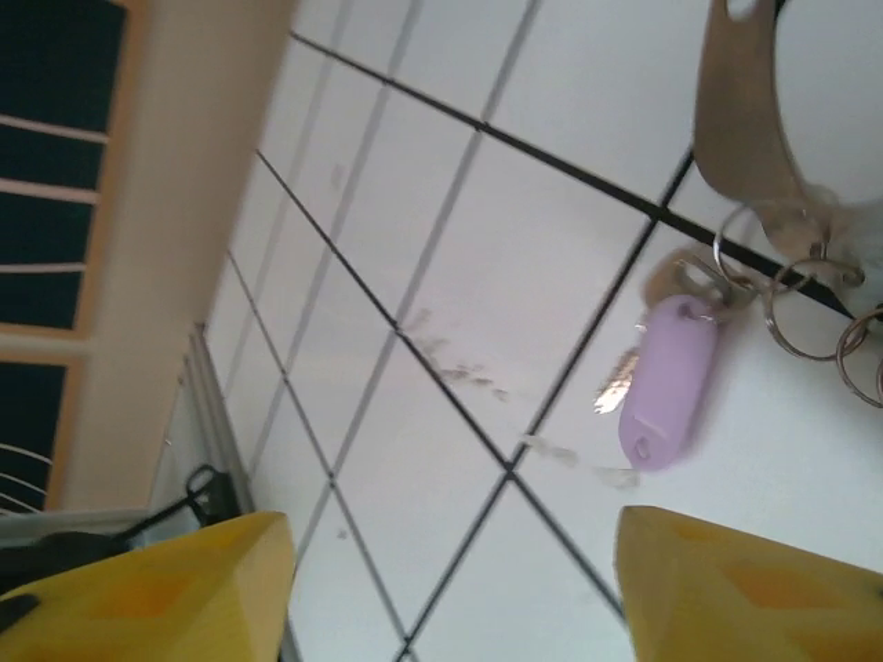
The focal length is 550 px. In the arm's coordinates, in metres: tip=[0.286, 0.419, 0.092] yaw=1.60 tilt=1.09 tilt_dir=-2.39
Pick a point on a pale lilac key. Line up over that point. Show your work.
Pale lilac key: at (667, 379)
Spot straight below the gripper: (696, 515)
Gap right in the image ≈ -0.003 m
Gap up in the image ≈ 0.036 m
Image right, in the arm's axes = (cos(yaw), sin(yaw)) = (cos(1.60), sin(1.60)) = (-0.029, 1.000)
Image up, in the arm's axes = (-sin(yaw), cos(yaw)) = (-1.000, -0.029)
Move = gap right · image right + gap up · image up = -0.003 · (-0.029, 1.000) + 0.036 · (-1.000, -0.029) = (-0.036, -0.004) m
New position = tip + move = (0.286, 0.419) + (-0.036, -0.004) = (0.250, 0.415) m
Distance to move = √((-0.036)² + (-0.004)²) = 0.036 m
Lined up already (within 0.02 m)? 0.036 ≥ 0.02, so no
